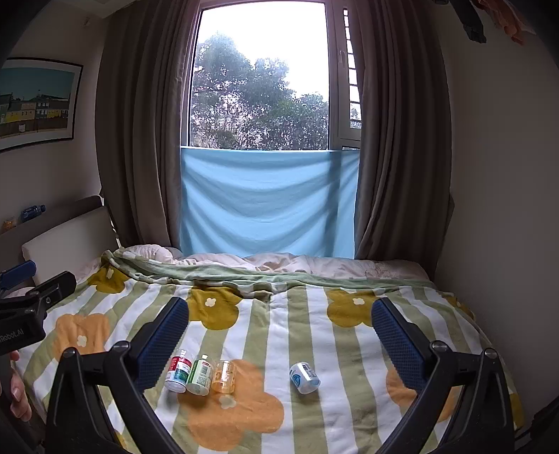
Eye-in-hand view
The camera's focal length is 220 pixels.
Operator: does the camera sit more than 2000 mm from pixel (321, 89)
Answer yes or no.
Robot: No.
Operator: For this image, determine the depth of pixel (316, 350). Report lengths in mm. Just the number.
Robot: 571
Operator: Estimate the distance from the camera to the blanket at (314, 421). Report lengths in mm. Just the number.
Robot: 349
